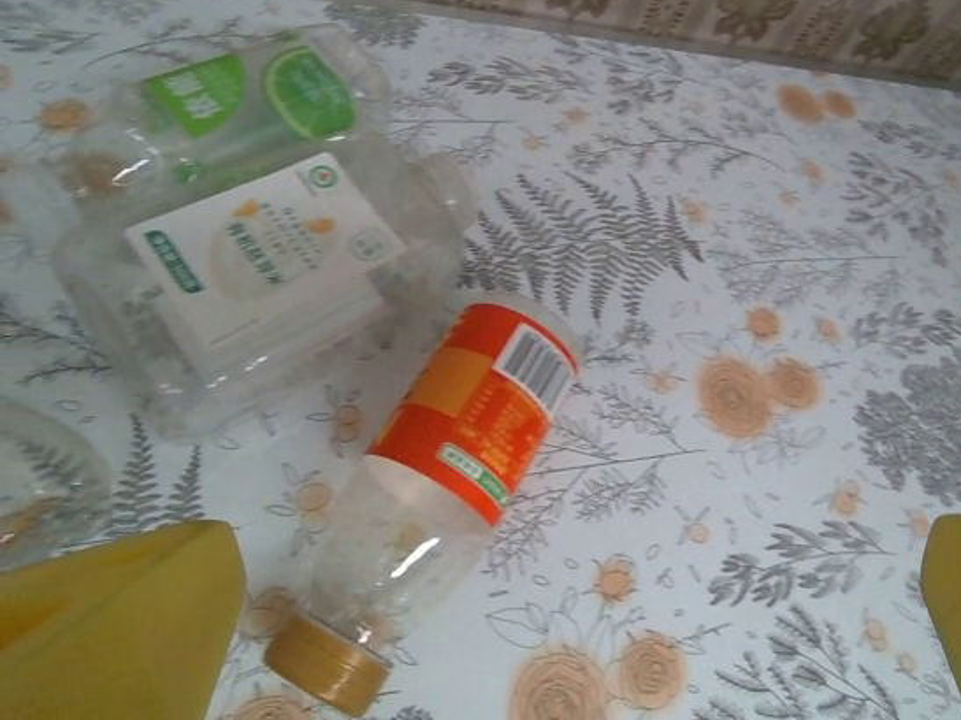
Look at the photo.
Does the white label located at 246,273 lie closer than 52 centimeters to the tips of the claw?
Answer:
yes
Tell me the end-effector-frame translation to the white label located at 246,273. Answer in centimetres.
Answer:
left 12.5 centimeters / down 3.2 centimeters / forward 16.8 centimeters
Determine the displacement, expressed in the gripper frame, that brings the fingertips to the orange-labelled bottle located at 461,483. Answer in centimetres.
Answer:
left 4.0 centimeters / down 9.2 centimeters / forward 11.9 centimeters
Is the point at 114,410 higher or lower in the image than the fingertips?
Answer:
higher
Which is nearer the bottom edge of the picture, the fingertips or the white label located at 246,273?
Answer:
the fingertips
